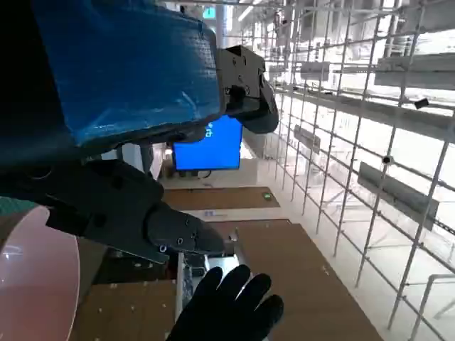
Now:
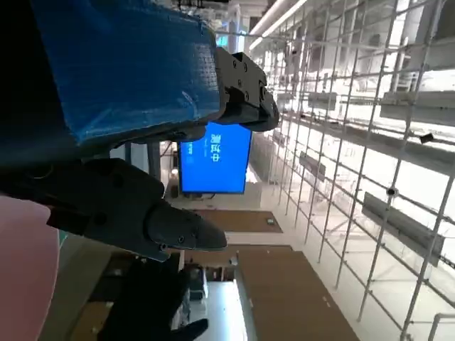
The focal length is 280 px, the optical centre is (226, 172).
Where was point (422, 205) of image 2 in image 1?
[417, 172]
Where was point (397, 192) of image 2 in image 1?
[392, 160]
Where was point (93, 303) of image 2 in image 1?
[98, 285]
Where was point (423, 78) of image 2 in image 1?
[418, 42]
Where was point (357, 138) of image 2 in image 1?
[351, 108]
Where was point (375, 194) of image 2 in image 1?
[371, 163]
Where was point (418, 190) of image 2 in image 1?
[413, 156]
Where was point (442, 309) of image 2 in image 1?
[436, 270]
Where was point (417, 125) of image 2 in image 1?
[412, 91]
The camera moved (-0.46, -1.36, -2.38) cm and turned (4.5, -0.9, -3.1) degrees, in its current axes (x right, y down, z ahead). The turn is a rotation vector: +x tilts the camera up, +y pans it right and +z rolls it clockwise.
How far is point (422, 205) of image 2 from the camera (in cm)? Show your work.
Match in image 1: (417, 172)
Lens distortion: small
Without the rotation = (417, 172) rotated by (-4.5, 0.9, 3.1) degrees = (424, 205)
Disparity in x = 424 - 422 = 2 px, too small to triangulate
Depth ≈ 256.3 cm
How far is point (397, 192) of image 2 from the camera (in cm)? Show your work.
Match in image 1: (392, 160)
Lens distortion: small
Without the rotation = (392, 160) rotated by (-4.5, 0.9, 3.1) degrees = (398, 191)
Disparity in x = 398 - 397 = 1 px, too small to triangulate
Depth ≈ 287.6 cm
